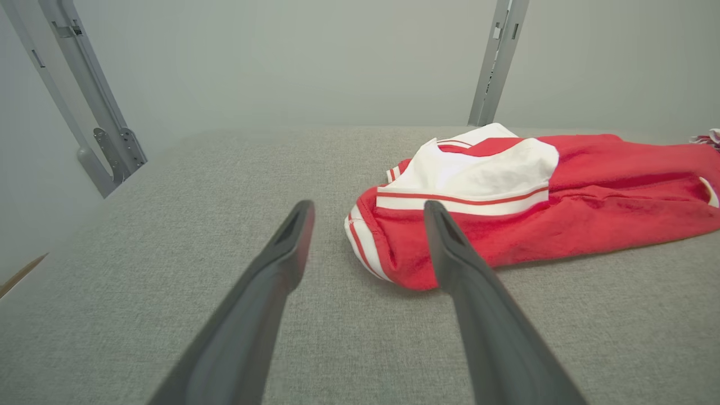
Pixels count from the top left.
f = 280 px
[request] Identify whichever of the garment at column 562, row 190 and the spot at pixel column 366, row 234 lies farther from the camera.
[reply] The garment at column 562, row 190 lies farther out.
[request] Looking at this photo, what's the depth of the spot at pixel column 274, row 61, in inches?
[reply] It's 26.4 inches away.
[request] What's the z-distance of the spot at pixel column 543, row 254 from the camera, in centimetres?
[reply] The spot at pixel column 543, row 254 sits about 21.2 centimetres away.
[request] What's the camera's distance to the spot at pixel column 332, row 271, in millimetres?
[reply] The depth is 216 millimetres.
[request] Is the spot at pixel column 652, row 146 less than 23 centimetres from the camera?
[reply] No
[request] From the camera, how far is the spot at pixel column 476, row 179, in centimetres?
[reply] Somewhere near 23.1 centimetres.
